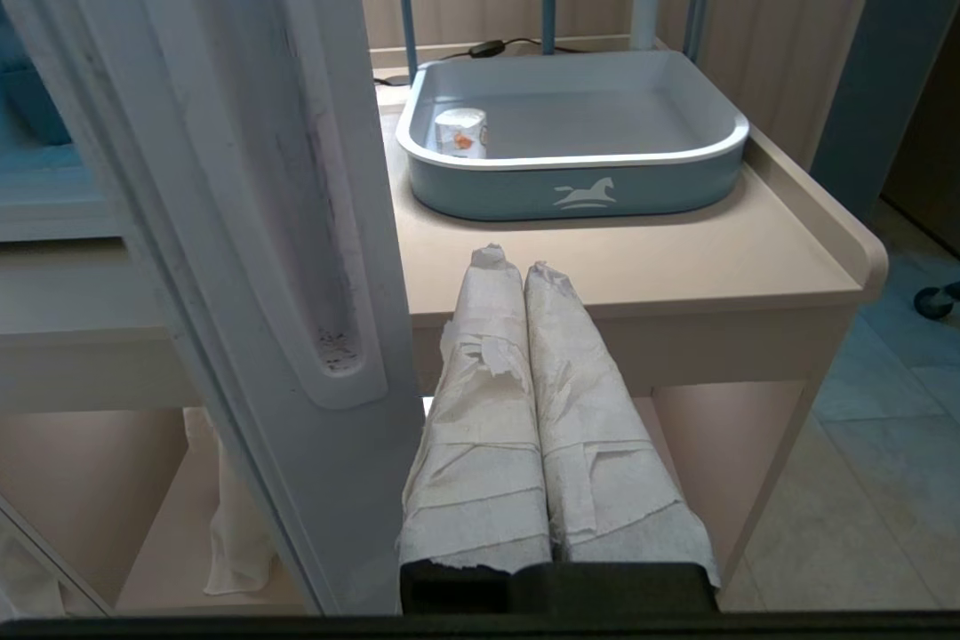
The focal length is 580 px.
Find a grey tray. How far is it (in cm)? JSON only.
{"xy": [575, 183], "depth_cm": 51.8}
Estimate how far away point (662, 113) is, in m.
0.724
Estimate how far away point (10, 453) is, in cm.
62.7
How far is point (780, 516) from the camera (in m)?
1.257
